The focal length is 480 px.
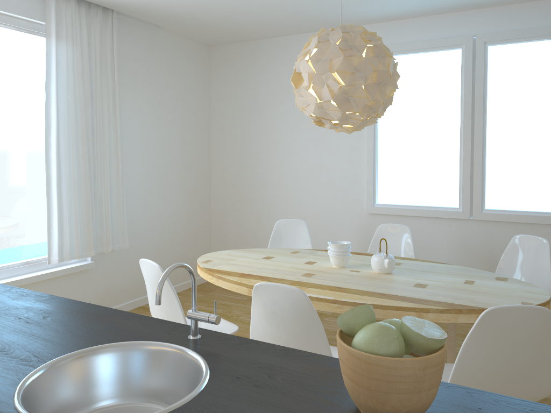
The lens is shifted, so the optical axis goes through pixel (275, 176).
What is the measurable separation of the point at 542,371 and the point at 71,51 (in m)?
3.70

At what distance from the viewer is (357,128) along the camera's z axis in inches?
113

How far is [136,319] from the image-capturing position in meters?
1.42

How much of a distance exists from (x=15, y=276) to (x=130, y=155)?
1.42 metres

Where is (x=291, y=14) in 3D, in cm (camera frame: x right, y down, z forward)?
(15, -144, 422)

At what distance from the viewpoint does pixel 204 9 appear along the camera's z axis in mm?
4104

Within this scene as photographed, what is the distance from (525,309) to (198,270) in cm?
203

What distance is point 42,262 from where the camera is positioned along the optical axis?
3.74 metres

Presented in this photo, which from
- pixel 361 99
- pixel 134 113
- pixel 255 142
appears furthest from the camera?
pixel 255 142

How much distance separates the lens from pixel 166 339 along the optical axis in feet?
4.17

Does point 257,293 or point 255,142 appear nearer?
point 257,293

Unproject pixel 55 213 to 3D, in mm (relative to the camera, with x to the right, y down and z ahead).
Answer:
(-1702, 284, 3677)

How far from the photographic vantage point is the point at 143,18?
4341 mm

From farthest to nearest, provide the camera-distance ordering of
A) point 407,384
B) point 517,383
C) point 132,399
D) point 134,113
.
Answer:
point 134,113 > point 517,383 > point 132,399 > point 407,384

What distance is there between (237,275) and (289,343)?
2.86 ft

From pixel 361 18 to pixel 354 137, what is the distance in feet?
3.64

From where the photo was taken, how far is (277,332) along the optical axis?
6.79 ft

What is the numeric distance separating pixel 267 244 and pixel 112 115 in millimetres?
2114

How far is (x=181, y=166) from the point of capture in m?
5.06

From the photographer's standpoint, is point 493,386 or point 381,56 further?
point 381,56

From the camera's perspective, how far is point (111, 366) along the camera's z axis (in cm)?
121

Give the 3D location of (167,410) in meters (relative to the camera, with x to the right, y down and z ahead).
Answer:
(-0.21, 0.45, 0.91)

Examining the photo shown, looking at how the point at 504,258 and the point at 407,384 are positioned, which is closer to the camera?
the point at 407,384
